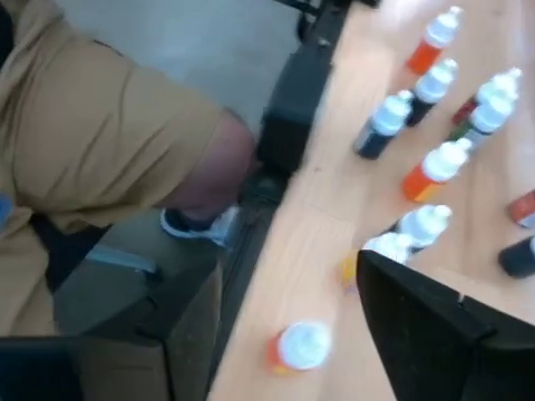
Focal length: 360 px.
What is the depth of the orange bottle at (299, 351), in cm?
12.8
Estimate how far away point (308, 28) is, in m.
0.288
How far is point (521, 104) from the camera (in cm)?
28.3
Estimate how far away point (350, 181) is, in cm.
21.9
